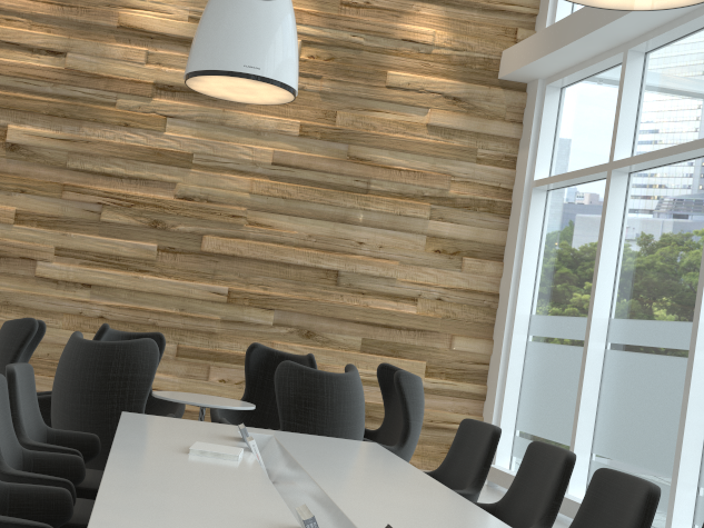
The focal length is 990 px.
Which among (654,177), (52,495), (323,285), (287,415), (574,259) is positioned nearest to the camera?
(52,495)

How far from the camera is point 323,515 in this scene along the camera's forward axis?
3.61 meters

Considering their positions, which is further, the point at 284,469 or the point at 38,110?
the point at 38,110

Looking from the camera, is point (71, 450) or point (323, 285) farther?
point (323, 285)

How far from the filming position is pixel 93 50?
1022 cm

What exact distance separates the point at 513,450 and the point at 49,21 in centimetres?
661

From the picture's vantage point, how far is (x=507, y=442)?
10.5m

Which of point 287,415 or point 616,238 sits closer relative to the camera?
point 287,415

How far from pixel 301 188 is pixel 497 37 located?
2693 mm

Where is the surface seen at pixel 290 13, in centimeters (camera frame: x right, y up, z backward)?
(-47, 188, -751)

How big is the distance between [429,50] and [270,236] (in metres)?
2.64

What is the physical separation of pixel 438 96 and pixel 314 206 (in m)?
1.80

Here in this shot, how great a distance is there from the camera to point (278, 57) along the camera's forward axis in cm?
731

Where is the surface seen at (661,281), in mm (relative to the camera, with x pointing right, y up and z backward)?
(2538, -155, -8396)

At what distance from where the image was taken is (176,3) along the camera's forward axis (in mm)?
10403

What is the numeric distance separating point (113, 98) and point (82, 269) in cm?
182

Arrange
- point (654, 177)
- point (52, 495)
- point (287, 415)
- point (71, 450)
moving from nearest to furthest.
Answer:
point (52, 495) → point (71, 450) → point (287, 415) → point (654, 177)

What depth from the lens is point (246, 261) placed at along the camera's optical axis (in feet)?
34.2

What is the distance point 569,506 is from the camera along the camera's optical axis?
844 cm

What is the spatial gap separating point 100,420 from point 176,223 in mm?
4580

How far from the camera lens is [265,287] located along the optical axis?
10433 millimetres

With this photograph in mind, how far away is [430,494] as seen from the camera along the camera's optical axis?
4.14m

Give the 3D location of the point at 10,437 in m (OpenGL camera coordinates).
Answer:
(-1.53, -0.77, -4.27)
